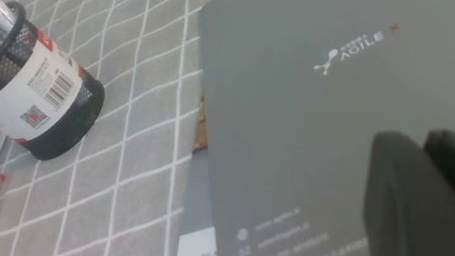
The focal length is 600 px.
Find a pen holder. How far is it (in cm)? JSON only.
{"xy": [30, 87], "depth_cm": 42.2}
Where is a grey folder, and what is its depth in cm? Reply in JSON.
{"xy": [372, 28], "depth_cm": 34.0}
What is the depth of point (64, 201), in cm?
42.7
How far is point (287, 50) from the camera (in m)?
0.375
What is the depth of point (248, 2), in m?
0.434
